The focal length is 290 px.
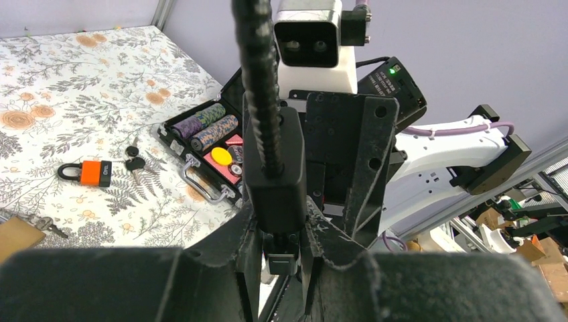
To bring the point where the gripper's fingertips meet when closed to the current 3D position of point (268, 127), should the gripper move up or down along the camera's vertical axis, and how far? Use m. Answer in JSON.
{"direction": "up", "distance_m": 0.028}

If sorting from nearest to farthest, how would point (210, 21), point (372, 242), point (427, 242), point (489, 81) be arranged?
point (372, 242), point (489, 81), point (210, 21), point (427, 242)

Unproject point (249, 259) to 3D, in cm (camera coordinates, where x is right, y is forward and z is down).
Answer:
(-1.2, 9.2, 3.1)

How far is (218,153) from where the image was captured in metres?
0.653

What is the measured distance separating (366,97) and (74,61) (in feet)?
2.242

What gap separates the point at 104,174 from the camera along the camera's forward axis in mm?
472

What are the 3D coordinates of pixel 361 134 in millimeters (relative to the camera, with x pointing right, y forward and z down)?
(48, 183, -19)

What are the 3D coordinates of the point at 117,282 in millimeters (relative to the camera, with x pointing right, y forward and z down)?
(-19, 32, 13)

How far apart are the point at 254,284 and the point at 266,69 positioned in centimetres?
8.1

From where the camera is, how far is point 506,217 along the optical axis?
1239mm

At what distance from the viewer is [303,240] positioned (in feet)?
0.341

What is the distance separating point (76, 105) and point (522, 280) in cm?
68.1

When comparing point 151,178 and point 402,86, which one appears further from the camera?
point 151,178

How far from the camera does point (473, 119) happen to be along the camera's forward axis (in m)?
0.409

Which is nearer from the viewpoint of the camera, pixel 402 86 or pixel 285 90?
pixel 285 90

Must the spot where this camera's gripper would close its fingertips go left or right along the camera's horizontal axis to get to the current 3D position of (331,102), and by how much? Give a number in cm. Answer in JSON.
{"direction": "right", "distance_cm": 3.4}

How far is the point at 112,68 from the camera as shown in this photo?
2.177 feet

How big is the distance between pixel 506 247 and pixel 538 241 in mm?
2943

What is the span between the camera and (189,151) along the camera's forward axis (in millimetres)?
593

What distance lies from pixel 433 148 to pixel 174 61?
0.730 m

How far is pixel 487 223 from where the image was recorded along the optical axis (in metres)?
1.324

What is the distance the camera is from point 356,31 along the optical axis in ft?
0.587

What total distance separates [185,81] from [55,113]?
339 mm

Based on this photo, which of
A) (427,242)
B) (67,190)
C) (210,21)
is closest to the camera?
(67,190)

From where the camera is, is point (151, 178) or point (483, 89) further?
point (483, 89)

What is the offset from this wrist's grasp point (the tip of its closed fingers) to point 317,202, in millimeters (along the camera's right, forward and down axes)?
(26, 64, 9)

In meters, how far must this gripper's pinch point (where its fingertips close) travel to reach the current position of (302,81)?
0.102
